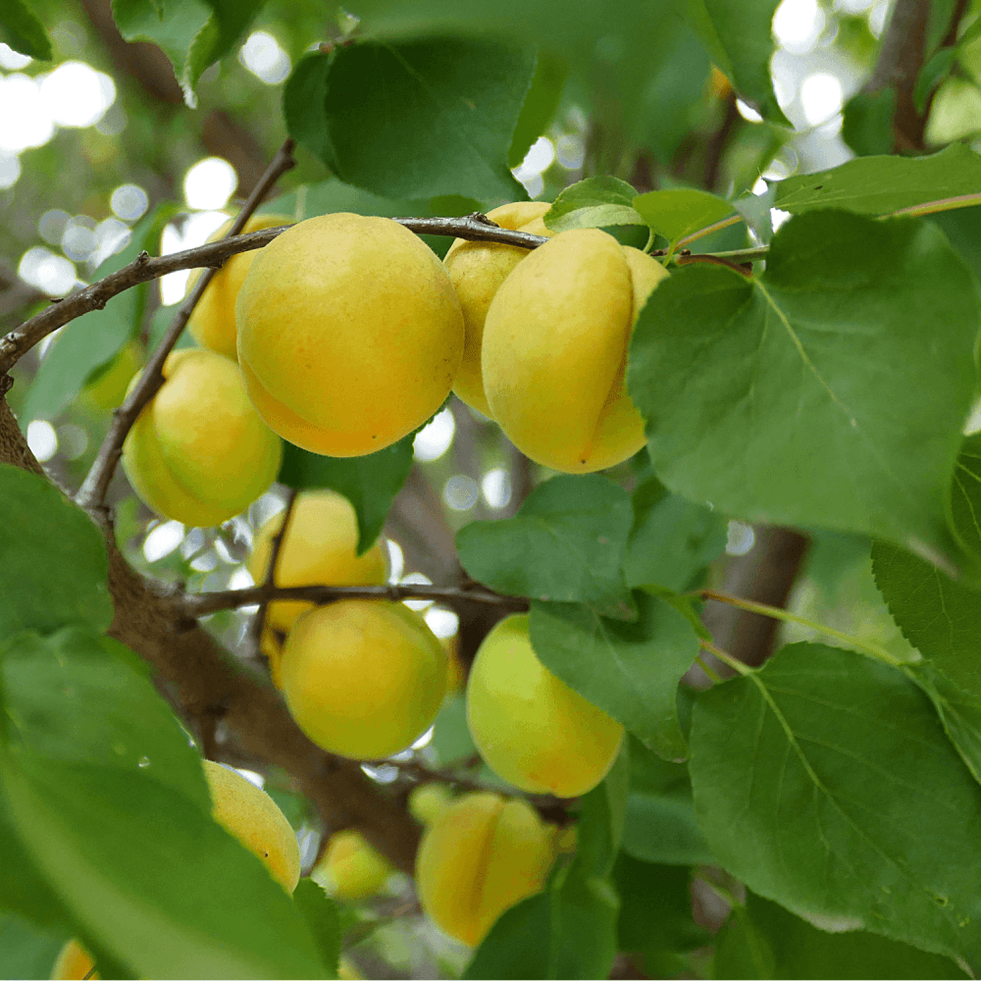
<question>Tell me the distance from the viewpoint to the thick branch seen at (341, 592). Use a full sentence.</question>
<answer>The thick branch seen at (341, 592) lies at roughly 356 millimeters from the camera.</answer>
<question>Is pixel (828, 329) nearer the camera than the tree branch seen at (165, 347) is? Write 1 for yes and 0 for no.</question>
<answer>1</answer>
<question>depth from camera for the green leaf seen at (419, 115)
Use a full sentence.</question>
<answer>The camera is separated from the green leaf seen at (419, 115) by 274 millimeters.</answer>
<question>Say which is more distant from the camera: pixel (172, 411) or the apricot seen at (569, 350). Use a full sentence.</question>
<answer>Between pixel (172, 411) and the apricot seen at (569, 350), the one lying at greater depth is pixel (172, 411).</answer>
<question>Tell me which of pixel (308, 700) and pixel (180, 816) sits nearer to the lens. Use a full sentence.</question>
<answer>From the camera's viewpoint, the closer of pixel (308, 700) and pixel (180, 816) is pixel (180, 816).</answer>
